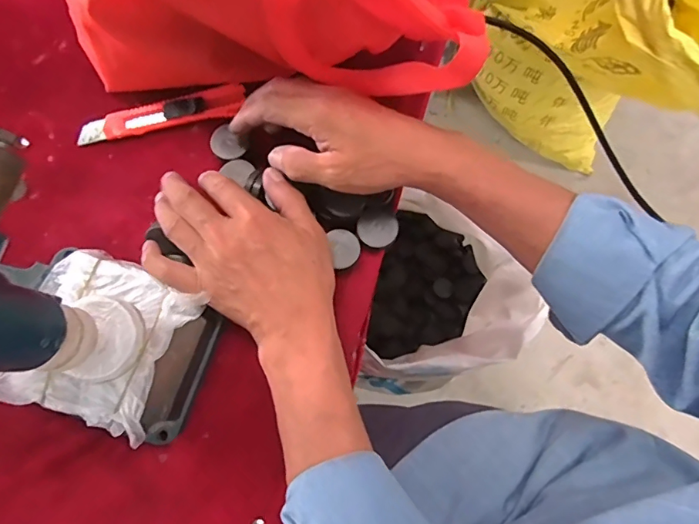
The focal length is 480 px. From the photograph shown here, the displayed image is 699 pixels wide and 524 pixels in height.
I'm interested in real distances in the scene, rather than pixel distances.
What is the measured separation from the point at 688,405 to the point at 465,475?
0.193m

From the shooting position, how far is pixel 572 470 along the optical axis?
1.435ft

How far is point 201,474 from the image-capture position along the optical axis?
13.77 inches

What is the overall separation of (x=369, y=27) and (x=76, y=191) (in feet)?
0.917

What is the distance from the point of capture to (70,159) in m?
0.413

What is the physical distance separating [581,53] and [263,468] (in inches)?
29.11

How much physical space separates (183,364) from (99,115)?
0.786 feet

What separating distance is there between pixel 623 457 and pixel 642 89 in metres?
0.564

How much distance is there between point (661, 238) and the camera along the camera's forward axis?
31.9 centimetres

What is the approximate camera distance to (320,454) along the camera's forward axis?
28.9 cm

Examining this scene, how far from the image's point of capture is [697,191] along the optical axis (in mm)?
1122

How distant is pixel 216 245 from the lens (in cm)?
32.7

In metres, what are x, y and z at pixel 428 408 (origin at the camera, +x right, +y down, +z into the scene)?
(0.084, 0.157, 0.510)

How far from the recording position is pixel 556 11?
0.829m

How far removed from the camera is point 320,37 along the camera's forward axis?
1.194 feet

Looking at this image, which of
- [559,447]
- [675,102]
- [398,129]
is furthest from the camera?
[675,102]

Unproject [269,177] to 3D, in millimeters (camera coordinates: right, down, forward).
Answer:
(-61, -64, 360)

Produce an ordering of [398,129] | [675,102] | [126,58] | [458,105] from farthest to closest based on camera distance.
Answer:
[458,105]
[675,102]
[126,58]
[398,129]

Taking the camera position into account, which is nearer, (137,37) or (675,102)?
(137,37)

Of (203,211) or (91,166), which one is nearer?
(203,211)

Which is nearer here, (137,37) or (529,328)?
(137,37)

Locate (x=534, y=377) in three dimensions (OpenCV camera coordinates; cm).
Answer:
(41.6, 25.9, 107.1)

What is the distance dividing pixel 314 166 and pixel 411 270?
455mm
